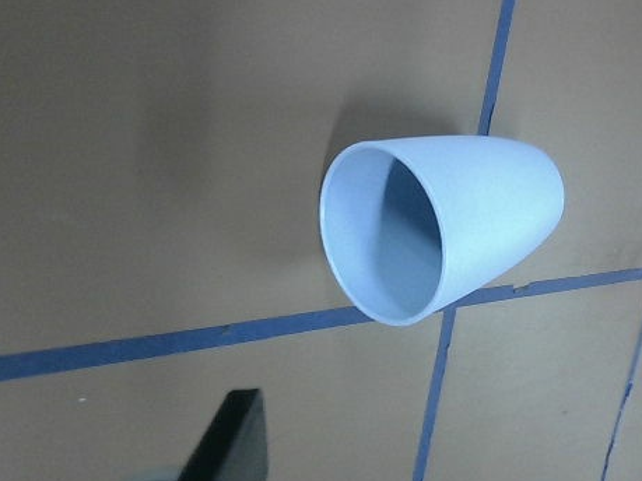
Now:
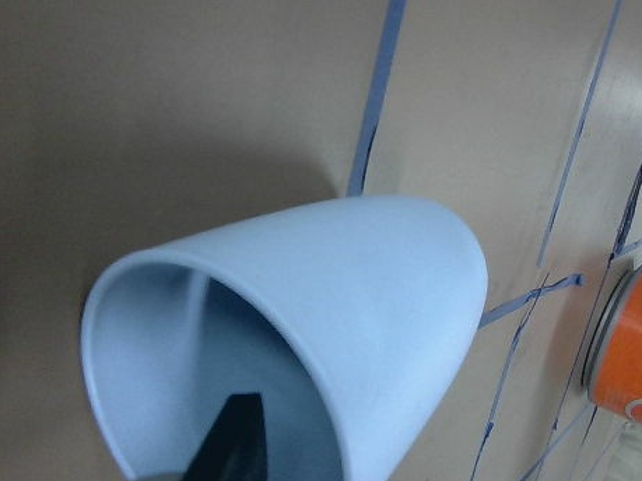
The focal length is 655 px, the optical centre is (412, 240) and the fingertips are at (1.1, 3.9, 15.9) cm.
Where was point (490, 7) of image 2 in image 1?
[586, 17]
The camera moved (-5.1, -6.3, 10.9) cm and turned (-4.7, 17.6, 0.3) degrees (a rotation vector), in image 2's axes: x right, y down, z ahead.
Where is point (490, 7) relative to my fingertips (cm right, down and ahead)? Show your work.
In image 1: (586, 17)
Lens distortion: small
Without the rotation = (586, 17) rotated by (4.7, -17.6, -0.3) degrees = (382, -37)
Parallax in x = 382 − 490 = -108 px
Pixels from centre = 382 − 412 = -30 px
Depth = (focal length × move right − pixels from centre × move ahead) / parallax = (655 × (-5.1) − (-30) × 10.9) / (-108) = (-3340.5 − (-327)) / (-108) = -3013.5 / (-108) = 27.9 cm
Right of the camera = (x − centre x) × depth / focal length = (490 − 412) × 27.9 / 655 = 3.3 cm
Down from the camera = (y − centre y) × depth / focal length = (7 − 240) × 27.9 / 655 = -9.9 cm
Offset = (right, down, depth) − fingertips = (3.3, -9.9, 27.9) − (1.1, 3.9, 15.9) = (2.2, -13.8, 12.0) cm
Would the fingertips close on that exact spot? no
